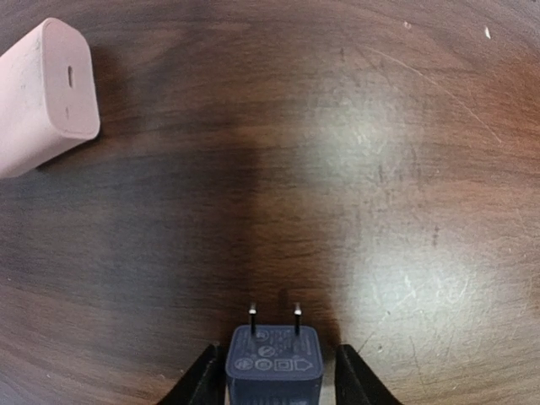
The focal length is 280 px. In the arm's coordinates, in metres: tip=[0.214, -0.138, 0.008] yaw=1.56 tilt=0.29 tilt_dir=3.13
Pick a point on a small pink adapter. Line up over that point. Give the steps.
Small pink adapter: at (49, 114)
Spot straight below the gripper: (280, 358)
Gap right in the image ≈ -0.065 m
Gap up in the image ≈ 0.084 m
Image right, in the arm's axes = (cos(yaw), sin(yaw)) = (cos(1.56), sin(1.56)) = (0.011, 1.000)
Image up, in the arm's axes = (-sin(yaw), cos(yaw)) = (-1.000, 0.011)
Move = gap right × image right + gap up × image up = -0.065 × (0.011, 1.000) + 0.084 × (-1.000, 0.011) = (-0.085, -0.064) m
Target = tip + move = (0.214, -0.138) + (-0.085, -0.064) = (0.129, -0.202) m
Length of the move = √((-0.085)² + (-0.064)²) = 0.106 m
Lined up before the move (within 0.02 m)? 0.106 ≥ 0.02, so no
